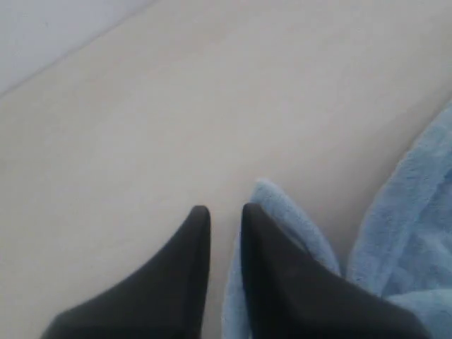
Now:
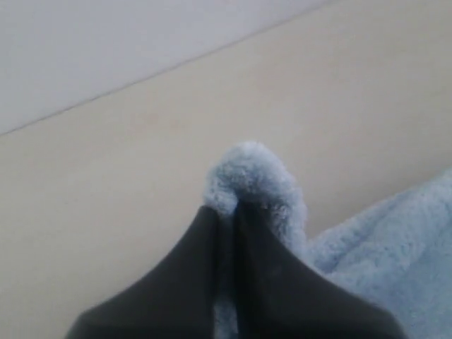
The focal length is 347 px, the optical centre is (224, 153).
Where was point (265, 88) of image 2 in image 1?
[94, 98]
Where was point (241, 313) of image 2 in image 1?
on the gripper
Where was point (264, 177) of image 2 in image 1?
moved
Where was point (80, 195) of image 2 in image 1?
out of view
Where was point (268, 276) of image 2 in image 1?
on the gripper
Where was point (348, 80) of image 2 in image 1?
[178, 67]
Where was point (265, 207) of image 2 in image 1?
moved
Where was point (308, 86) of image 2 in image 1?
[139, 84]
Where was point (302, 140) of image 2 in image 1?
[143, 144]
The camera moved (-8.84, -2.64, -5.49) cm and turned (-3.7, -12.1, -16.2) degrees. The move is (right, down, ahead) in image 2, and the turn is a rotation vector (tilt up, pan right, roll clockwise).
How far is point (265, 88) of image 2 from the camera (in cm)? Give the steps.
In image 1: (94, 98)
Lens distortion: small
Corrected for the turn = (94, 98) rotated by (3.7, 12.1, 16.2) degrees = (193, 55)
Disparity in x = 193 - 265 = -72 px
Pixels from centre = 193 - 224 = -31 px
Depth = (focal length · move right - pixels from centre · move ahead) / disparity = (347 · (-8.84) - (-31) · (-5.49)) / (-72) = (-3067.48 - 170.19) / (-72) = -3237.67 / (-72) = 45.0 cm
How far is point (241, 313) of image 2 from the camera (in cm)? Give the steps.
In image 1: it moves with the camera, so can't triangulate
Depth ≈ 9.0 cm
